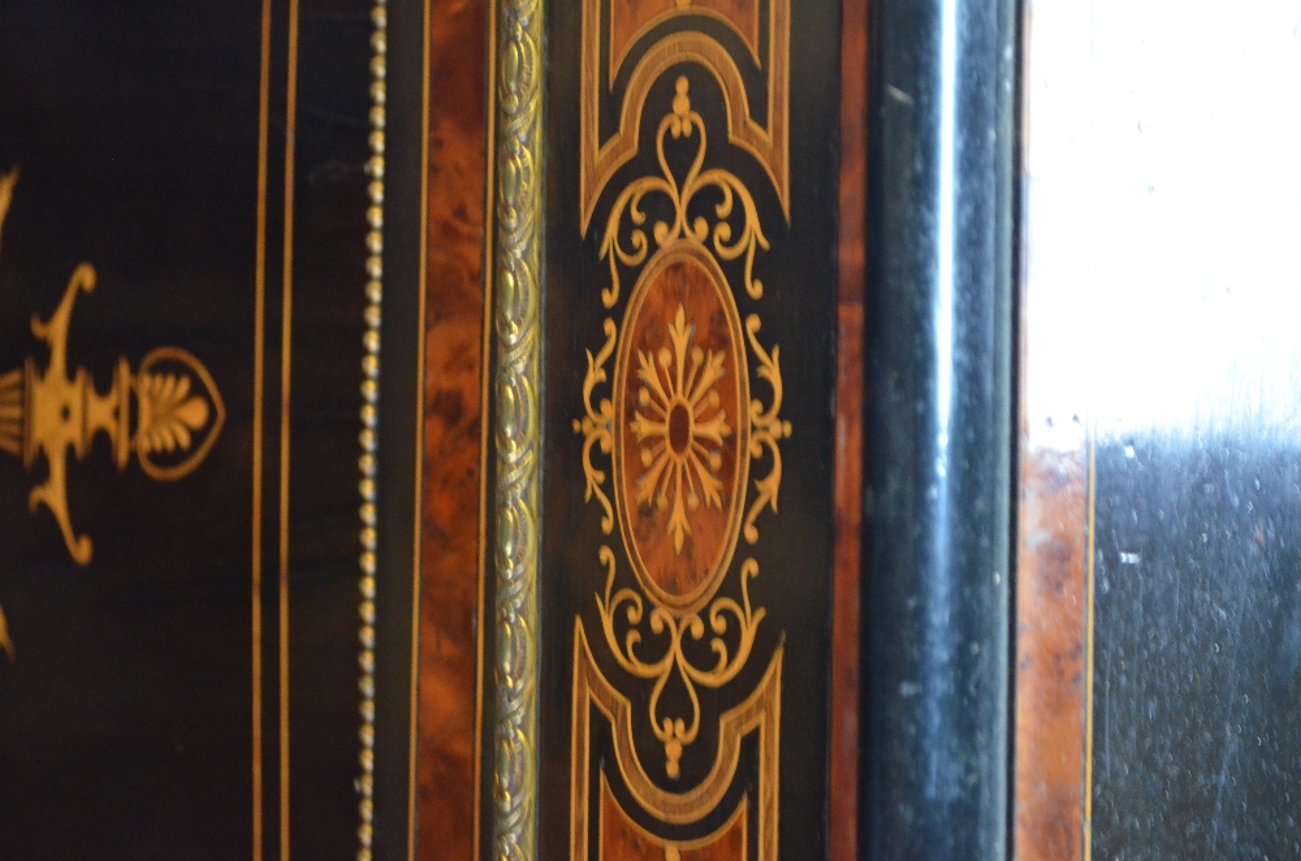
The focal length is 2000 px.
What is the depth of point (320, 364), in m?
0.620
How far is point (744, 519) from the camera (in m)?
0.527
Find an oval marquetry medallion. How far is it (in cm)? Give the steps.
Pixel: (682, 427)
Edge pixels: (679, 611), (684, 242)
Span in pixels = √((684 − 679)² + (611 − 242)²) = 369 px
Actual span ≈ 10.0 cm
Distance = focal length × actual span ÷ span in pixels = 2000 × 10.0 ÷ 369 = 54.2 cm
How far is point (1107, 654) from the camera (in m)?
0.545
